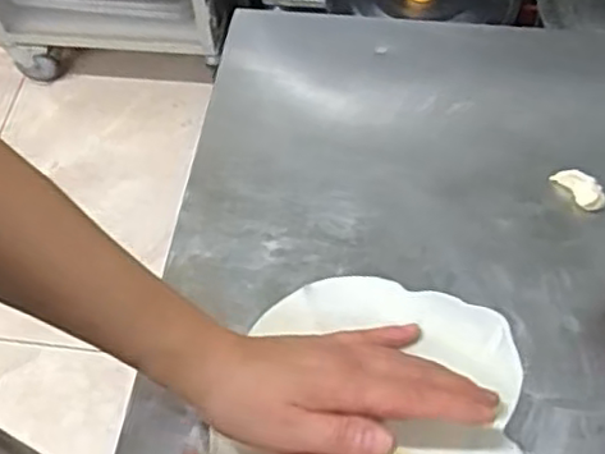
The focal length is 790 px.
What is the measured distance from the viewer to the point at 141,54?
167.0cm

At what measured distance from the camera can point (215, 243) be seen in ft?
1.779

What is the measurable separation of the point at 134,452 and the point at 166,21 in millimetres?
1250

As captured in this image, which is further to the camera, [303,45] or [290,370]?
[303,45]

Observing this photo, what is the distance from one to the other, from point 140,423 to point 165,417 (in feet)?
0.051

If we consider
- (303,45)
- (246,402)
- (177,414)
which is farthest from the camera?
(303,45)

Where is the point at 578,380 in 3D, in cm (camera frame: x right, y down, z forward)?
(16.6, 9.2, 48.0)

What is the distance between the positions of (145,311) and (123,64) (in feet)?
4.606

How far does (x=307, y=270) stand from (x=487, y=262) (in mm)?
120

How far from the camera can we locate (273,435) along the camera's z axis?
40.4cm

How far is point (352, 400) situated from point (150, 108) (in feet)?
4.667

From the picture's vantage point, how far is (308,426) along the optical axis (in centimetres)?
40.4

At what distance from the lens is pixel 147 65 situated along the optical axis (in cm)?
170.2

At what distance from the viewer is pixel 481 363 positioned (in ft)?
1.593

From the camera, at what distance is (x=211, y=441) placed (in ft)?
1.549

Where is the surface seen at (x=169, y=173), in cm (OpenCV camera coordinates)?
(-28.6, -11.6, 169.9)

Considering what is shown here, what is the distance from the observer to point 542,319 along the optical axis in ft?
1.652

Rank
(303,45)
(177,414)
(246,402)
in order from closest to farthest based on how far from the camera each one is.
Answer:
(246,402), (177,414), (303,45)

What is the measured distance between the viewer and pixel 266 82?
2.287ft

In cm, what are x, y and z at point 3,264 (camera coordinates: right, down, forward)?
(-14.4, 1.8, 38.3)

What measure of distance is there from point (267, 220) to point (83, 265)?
0.589 ft

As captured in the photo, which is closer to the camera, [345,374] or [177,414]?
[345,374]

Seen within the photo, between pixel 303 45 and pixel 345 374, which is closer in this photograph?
pixel 345 374
